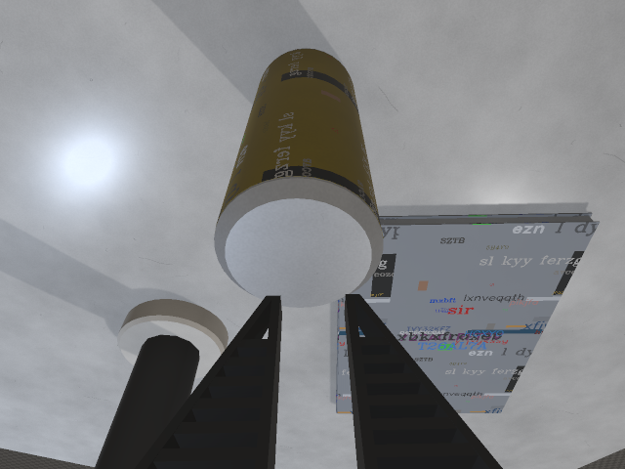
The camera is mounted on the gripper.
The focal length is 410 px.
- How far does the camera sit from the book at (469, 297)? Measure in inches. Return JSON.
- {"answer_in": 12.6}
- When you look at this picture and think about how far things are from the camera, which would you say is nearer, the can at (301, 189) or the spot at (161, 273)? Return JSON.
- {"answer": "can at (301, 189)"}
- Does the gap between the lens and the spot at (458, 278) exceed 7 inches? Return JSON.
- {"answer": true}
